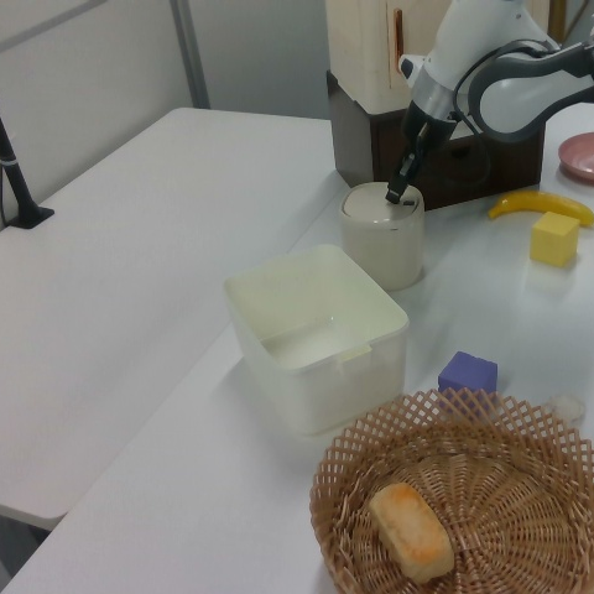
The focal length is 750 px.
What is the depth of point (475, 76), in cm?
100.0
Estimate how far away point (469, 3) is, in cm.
93.8
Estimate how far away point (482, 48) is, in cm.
96.3
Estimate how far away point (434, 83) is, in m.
1.009
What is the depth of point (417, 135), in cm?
107.1
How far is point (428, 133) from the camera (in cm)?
106.3
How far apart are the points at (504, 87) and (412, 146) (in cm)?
21.7
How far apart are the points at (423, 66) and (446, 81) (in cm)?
4.6
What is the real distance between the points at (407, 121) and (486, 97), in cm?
19.1
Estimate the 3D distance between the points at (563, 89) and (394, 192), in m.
0.351
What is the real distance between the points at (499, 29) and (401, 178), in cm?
25.1
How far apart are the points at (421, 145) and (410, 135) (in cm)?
2.1
